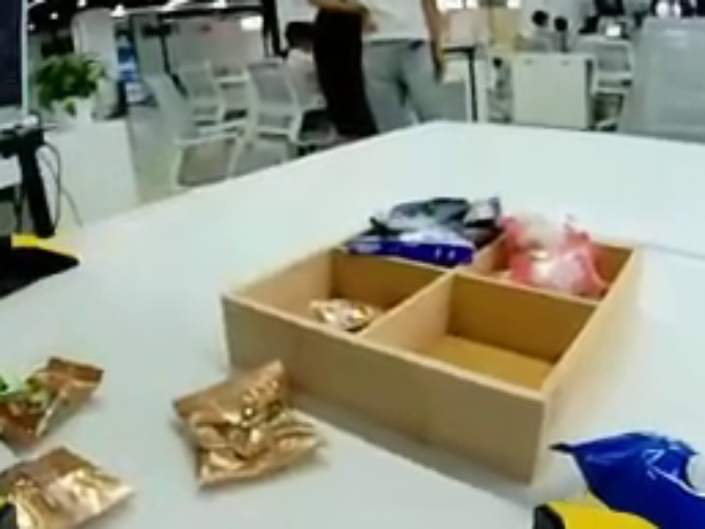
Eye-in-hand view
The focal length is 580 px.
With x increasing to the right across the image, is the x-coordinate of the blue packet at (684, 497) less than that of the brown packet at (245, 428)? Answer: no
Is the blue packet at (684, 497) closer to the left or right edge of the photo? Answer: right
